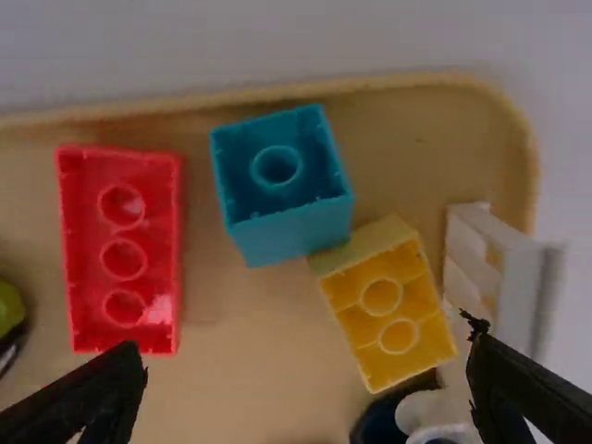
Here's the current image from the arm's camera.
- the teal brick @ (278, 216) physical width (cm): 3
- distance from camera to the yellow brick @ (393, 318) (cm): 11
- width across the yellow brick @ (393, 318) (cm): 3
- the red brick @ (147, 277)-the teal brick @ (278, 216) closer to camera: teal brick
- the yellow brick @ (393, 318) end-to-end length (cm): 5
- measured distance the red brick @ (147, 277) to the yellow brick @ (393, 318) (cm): 8
